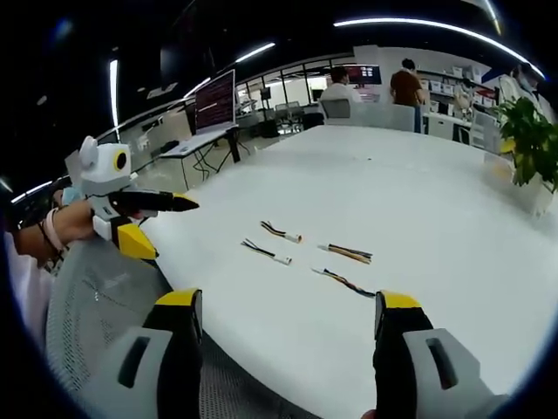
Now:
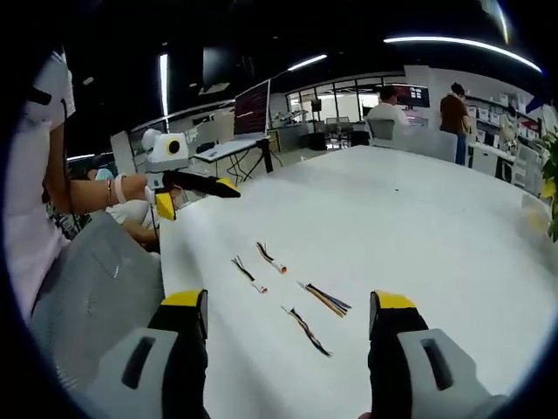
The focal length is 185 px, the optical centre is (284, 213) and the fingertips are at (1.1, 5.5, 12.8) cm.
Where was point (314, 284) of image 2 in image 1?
[333, 244]
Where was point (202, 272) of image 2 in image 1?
[213, 261]
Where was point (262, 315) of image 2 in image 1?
[296, 282]
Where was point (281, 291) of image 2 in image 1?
[305, 258]
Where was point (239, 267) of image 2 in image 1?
[252, 248]
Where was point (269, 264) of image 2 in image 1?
[283, 238]
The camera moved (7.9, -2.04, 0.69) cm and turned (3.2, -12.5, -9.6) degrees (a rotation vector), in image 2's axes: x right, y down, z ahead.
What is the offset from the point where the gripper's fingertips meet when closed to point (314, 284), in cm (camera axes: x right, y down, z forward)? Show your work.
In image 1: (333, 244)
Lens distortion: small
Without the rotation = (333, 244) rotated by (-3.2, 12.5, 9.6) degrees = (373, 270)
Parallax in x = 373 - 314 = 59 px
Pixels from centre = 373 - 284 = 89 px
Depth = (focal length * move right - pixels from centre * move ahead) / parallax = (185 * 7.9 - 89 * 0.69) / 59 = (1461.5 - 61.41) / 59 = 1400.09 / 59 = 23.7 cm
Right of the camera: about 4.1 cm
Down from the camera: about 9.7 cm
From the fingertips = (right, down, depth) - fingertips = (4.1, 9.7, 23.7) - (1.1, 5.5, 12.8) = (3.0, 4.2, 10.9) cm
Between the fingers? no
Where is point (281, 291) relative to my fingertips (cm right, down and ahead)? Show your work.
In image 1: (305, 258)
Lens distortion: small
Without the rotation = (305, 258) rotated by (-3.2, 12.5, 9.6) degrees = (339, 278)
Parallax in x = 339 - 281 = 58 px
Pixels from centre = 339 - 284 = 55 px
Depth = (focal length * move right - pixels from centre * move ahead) / parallax = (185 * 7.9 - 55 * 0.69) / 58 = (1461.5 - 37.95) / 58 = 1423.55 / 58 = 24.5 cm
Right of the camera: about -0.5 cm
Down from the camera: about 11.1 cm
From the fingertips = (right, down, depth) - fingertips = (-0.5, 11.1, 24.5) - (1.1, 5.5, 12.8) = (-1.6, 5.6, 11.7) cm
Between the fingers? no
